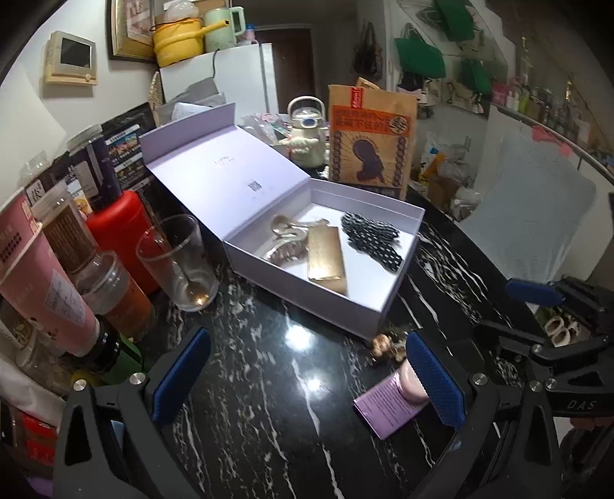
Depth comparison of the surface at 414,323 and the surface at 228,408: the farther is the surface at 414,323.
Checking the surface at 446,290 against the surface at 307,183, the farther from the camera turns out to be the surface at 307,183.
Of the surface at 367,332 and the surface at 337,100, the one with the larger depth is the surface at 337,100.
